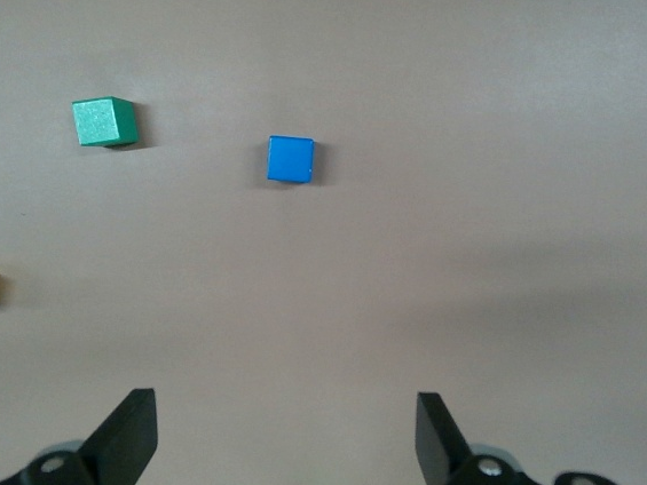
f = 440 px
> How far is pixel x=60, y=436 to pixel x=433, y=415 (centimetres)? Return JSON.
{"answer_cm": 68.3}
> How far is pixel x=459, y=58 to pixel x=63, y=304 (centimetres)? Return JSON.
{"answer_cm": 59.8}
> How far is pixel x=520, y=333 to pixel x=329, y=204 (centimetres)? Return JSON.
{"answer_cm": 30.6}
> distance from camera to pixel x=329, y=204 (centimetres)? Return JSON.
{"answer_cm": 55.9}
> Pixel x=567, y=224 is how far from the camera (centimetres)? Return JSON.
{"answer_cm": 55.8}
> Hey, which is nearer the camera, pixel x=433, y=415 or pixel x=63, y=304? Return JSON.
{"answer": "pixel x=433, y=415"}
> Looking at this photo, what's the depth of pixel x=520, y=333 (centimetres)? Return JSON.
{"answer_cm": 58.6}
